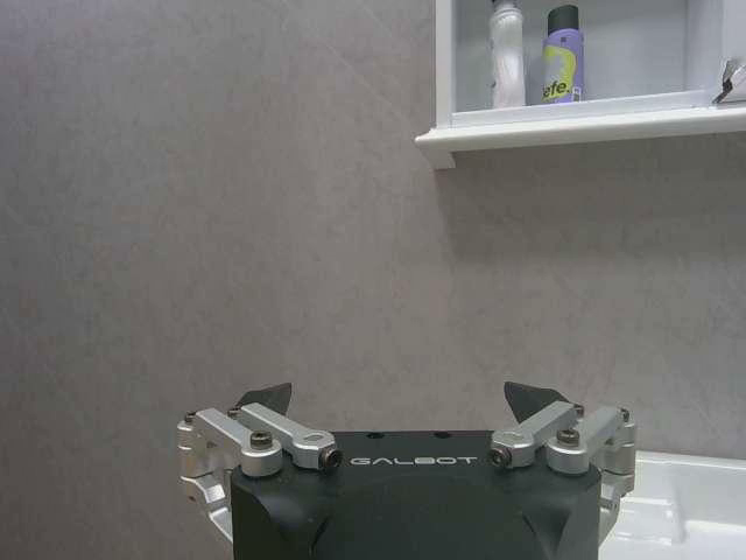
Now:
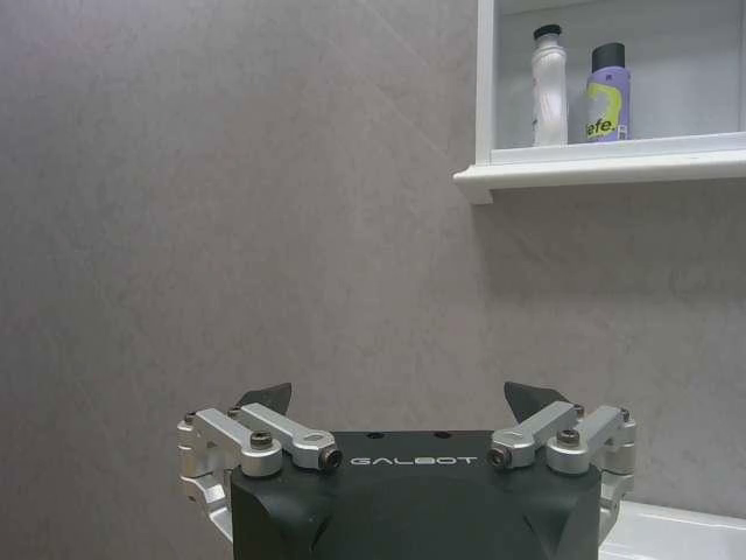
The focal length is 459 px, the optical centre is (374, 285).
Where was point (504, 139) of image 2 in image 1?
[463, 103]
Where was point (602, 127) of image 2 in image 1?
[557, 89]
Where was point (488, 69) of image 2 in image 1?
[447, 31]
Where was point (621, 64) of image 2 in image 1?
[575, 27]
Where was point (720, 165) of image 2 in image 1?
[666, 123]
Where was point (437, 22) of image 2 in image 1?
out of view
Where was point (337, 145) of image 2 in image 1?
[300, 112]
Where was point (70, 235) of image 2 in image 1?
[25, 212]
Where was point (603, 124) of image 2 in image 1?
[558, 86]
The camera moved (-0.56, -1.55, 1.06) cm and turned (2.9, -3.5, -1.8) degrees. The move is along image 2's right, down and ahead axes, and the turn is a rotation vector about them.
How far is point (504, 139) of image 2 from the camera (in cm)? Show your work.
Match in image 1: (463, 103)
Lens distortion: small
Corrected for the turn = (463, 103) rotated by (-2.9, 3.5, 1.8) degrees = (496, 130)
Disparity in y = 130 − 139 = -9 px, too small to triangulate
Depth by eye ≈ 59.4 cm
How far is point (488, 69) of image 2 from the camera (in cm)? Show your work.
Match in image 1: (447, 31)
Lens distortion: small
Corrected for the turn = (447, 31) rotated by (-2.9, 3.5, 1.8) degrees = (481, 61)
Disparity in y = 61 − 69 = -8 px, too small to triangulate
Depth by eye ≈ 50.8 cm
